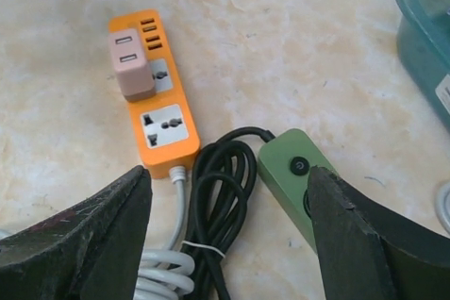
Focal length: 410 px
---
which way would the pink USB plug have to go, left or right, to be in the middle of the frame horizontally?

Right

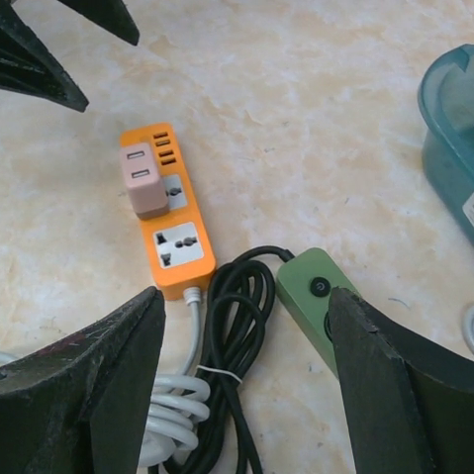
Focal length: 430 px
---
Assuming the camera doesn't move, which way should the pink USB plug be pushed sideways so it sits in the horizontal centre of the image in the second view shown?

Right

